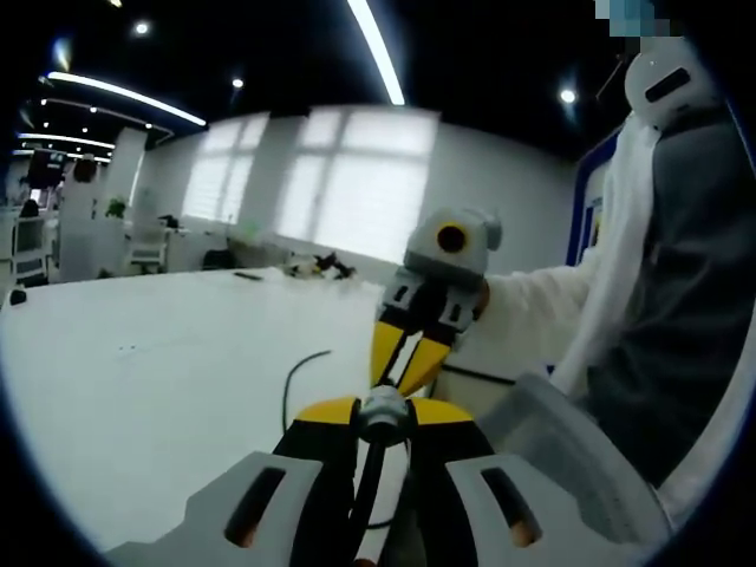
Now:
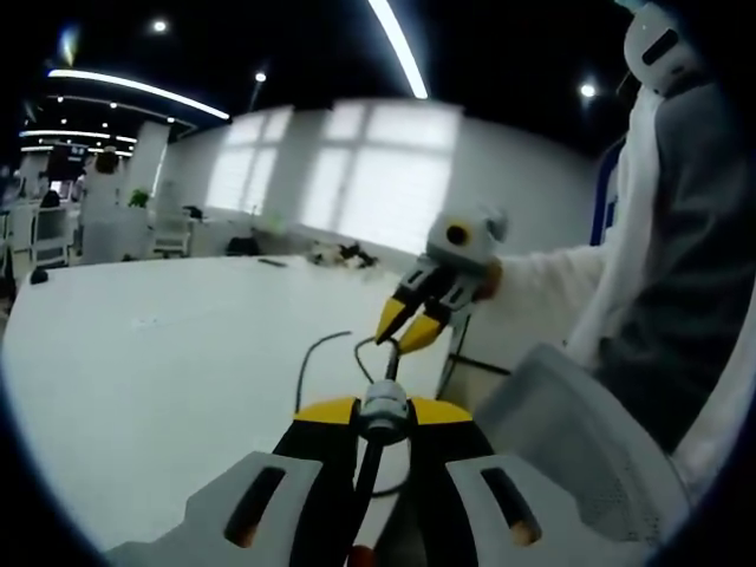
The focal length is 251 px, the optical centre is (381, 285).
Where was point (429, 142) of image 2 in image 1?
[405, 148]
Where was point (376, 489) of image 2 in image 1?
[372, 519]
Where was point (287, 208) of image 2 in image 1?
[263, 217]
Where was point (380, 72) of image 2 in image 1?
[358, 78]
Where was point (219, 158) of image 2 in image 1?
[195, 166]
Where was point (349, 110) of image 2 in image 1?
[325, 116]
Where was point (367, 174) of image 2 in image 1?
[343, 182]
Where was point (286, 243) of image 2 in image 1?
[261, 255]
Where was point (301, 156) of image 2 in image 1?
[277, 164]
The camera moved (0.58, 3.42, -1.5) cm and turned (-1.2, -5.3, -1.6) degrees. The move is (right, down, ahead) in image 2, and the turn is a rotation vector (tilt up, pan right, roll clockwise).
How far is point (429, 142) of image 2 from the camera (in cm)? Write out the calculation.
Match in image 1: (405, 148)
Lens distortion: too large to triangulate
Depth by eye ≈ 227.1 cm
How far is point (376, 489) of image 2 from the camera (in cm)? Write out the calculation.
Match in image 1: (372, 519)
Lens distortion: too large to triangulate
Depth by eye ≈ 23.1 cm
